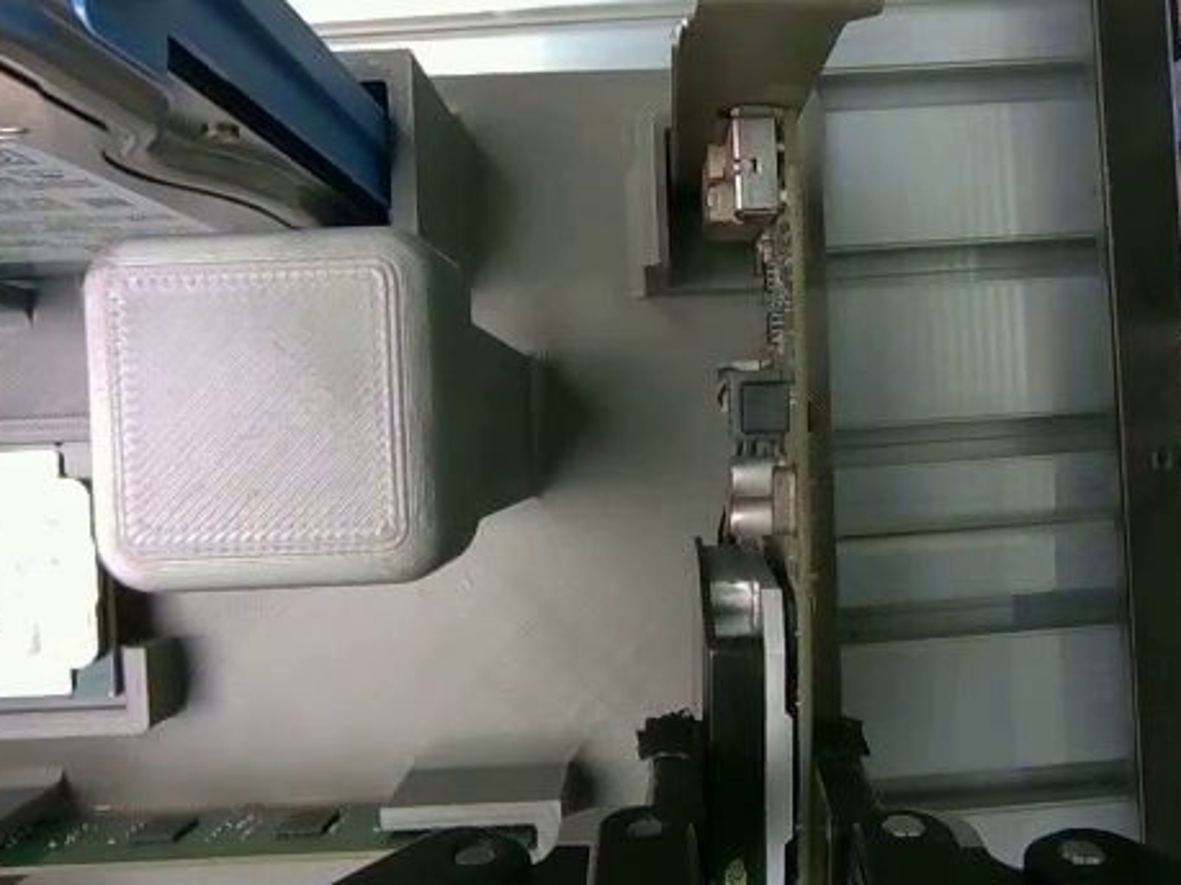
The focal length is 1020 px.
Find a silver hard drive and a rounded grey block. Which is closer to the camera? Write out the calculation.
Silver hard drive: at (9, 176), depth ≈ 13.1 cm
Rounded grey block: at (266, 405), depth ≈ 7.9 cm
Depths: 7.9 < 13.1
Closer to the camera: rounded grey block
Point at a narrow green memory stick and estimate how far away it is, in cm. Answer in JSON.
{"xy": [165, 837], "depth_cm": 19.9}
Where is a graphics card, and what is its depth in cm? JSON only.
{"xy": [786, 405], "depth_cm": 15.4}
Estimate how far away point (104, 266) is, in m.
0.080
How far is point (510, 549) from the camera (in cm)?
22.0
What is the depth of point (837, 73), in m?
0.224
